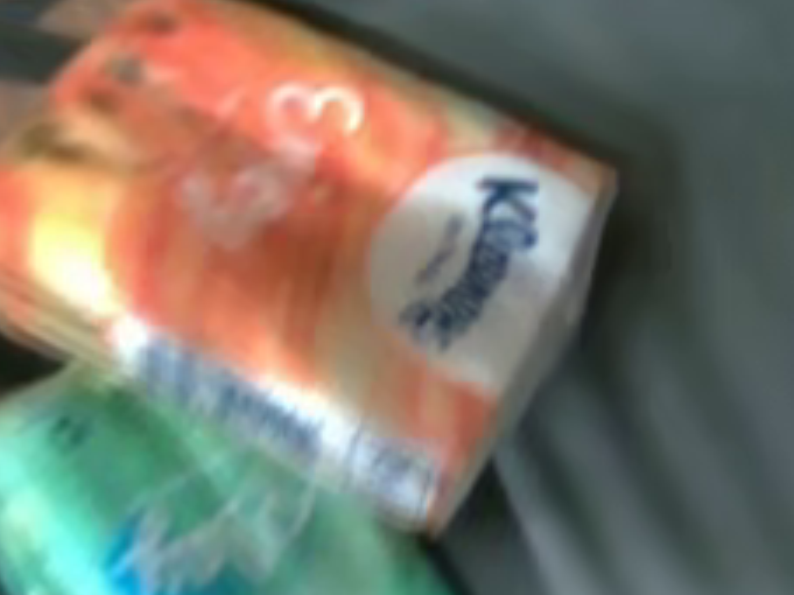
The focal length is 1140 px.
Confirm or deny: the orange pack at (271,225) is wider than 10cm.
Answer: no
What's the z-distance of the orange pack at (271,225) from the camera?
Answer: 14.8cm
